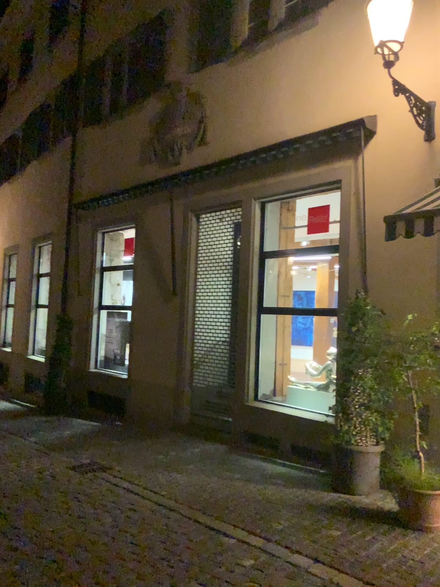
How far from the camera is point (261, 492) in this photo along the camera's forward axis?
16.3ft

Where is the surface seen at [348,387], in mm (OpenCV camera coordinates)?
(1306, 1014, 4922)

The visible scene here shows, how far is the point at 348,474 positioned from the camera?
475cm

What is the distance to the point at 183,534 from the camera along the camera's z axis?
412 centimetres

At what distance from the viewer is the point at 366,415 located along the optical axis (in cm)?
462

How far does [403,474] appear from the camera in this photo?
432 cm

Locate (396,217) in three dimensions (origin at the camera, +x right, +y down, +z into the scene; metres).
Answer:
(1.56, -0.61, 4.28)

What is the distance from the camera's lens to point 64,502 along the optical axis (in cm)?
462

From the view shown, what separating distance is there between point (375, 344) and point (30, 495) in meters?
3.60

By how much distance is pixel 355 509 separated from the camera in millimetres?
4492

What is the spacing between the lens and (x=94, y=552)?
12.3ft

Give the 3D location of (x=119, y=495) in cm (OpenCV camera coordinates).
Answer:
(-100, 208, 487)

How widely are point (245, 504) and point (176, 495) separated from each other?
0.71 metres

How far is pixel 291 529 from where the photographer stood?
420 centimetres
